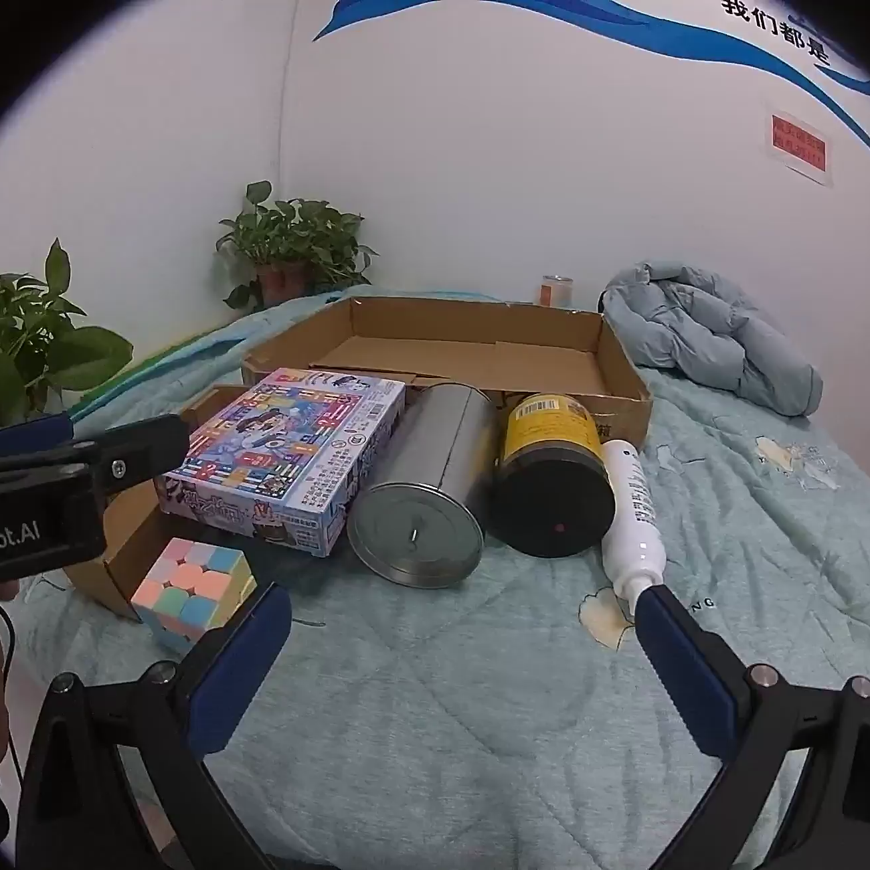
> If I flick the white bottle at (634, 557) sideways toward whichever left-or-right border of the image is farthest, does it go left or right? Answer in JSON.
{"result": "left"}
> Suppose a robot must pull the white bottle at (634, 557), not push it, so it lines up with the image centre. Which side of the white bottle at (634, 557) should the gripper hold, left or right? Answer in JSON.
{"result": "left"}
